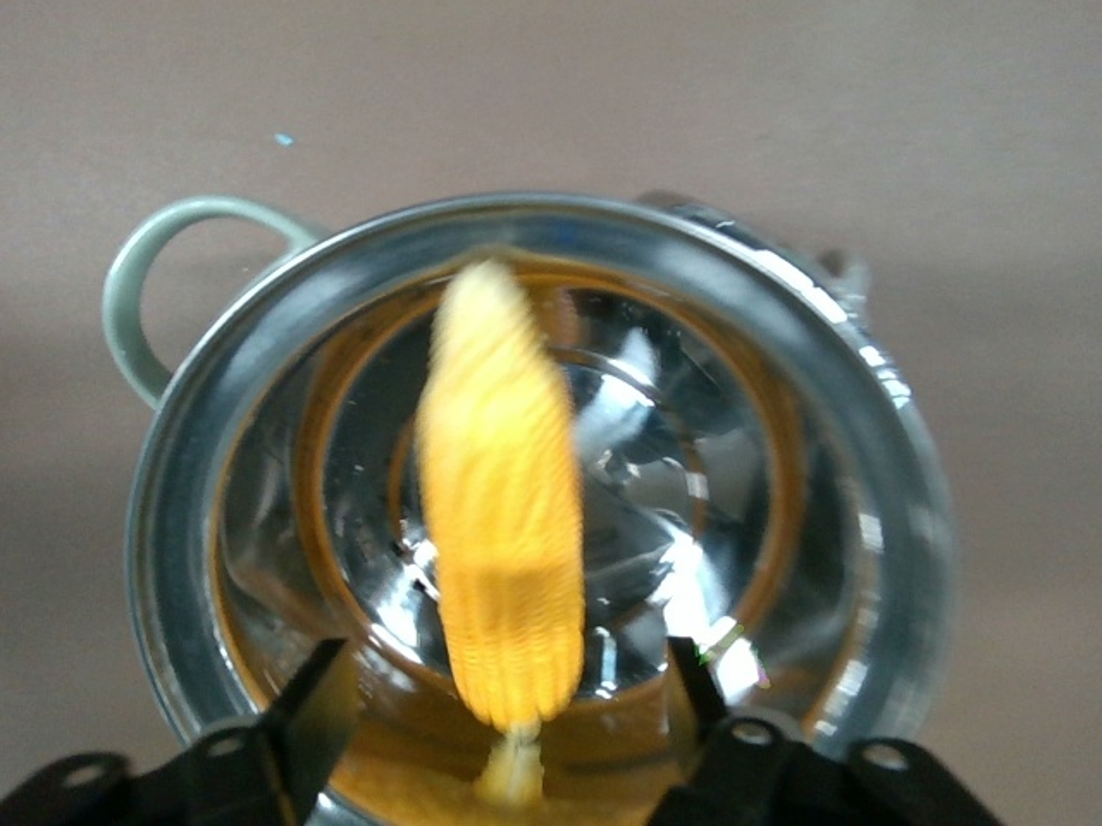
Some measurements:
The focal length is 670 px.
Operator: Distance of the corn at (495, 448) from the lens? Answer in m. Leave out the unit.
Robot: 0.185
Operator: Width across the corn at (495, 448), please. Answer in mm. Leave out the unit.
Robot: 47
